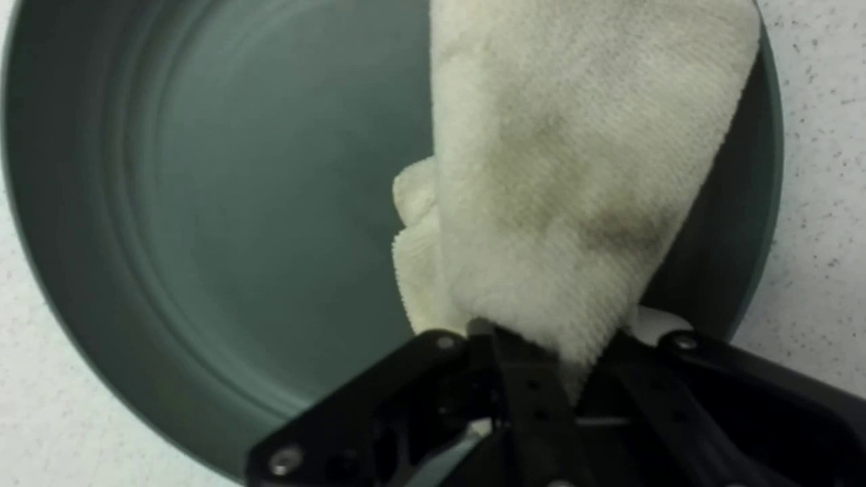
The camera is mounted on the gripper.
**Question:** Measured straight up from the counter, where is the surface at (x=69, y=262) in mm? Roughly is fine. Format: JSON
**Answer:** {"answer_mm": 21}

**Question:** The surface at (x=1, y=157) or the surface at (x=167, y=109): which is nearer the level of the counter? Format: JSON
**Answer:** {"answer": "surface at (x=167, y=109)"}

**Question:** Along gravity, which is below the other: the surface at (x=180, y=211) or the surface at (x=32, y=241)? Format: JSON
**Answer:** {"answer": "surface at (x=180, y=211)"}

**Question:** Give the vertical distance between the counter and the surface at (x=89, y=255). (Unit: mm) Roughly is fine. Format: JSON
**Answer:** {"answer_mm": 16}

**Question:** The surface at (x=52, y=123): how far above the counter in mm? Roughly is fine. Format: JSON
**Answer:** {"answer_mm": 15}

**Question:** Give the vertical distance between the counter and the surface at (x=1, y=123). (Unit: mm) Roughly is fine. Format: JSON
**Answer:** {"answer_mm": 26}

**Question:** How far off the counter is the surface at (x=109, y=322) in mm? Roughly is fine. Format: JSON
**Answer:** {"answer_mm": 21}

